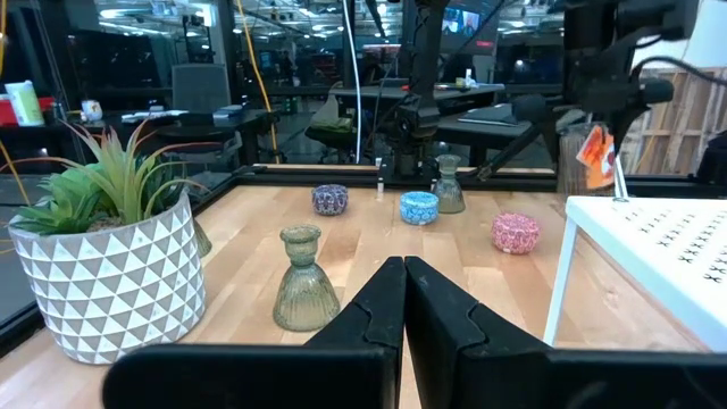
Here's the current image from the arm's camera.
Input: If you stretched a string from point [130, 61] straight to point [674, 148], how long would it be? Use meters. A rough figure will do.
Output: approx. 4.7 m
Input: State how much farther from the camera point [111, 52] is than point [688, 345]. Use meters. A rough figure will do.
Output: approx. 2.6 m
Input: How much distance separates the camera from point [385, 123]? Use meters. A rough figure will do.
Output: approx. 0.7 m
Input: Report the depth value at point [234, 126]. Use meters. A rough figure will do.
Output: approx. 2.2 m
